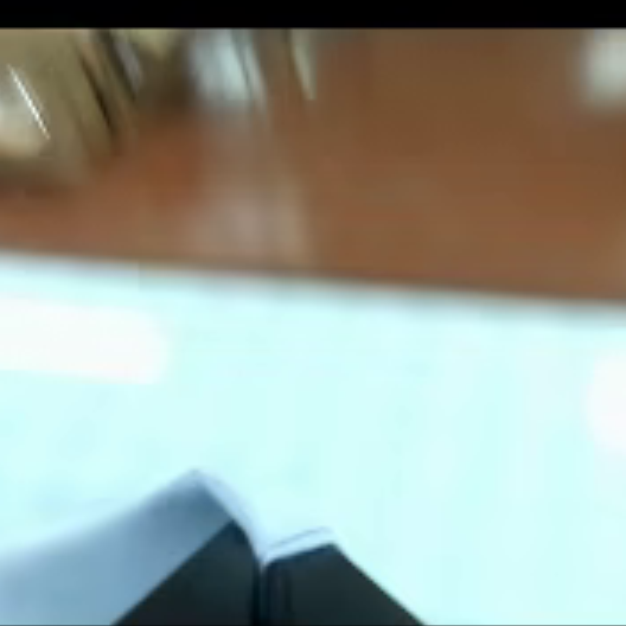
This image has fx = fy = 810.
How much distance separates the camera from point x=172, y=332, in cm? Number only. 86.6
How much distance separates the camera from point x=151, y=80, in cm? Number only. 207.9
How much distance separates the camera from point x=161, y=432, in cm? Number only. 78.4
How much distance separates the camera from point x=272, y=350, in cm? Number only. 83.9
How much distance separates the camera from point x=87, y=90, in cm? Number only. 189.9
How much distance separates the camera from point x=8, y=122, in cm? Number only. 192.0
